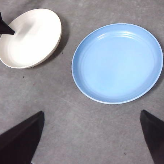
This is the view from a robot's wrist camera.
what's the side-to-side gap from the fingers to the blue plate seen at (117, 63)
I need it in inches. right by 2.3 inches
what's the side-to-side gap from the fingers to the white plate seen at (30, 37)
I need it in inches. left by 7.3 inches
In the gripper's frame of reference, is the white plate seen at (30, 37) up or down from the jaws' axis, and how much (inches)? up by 0.2 inches
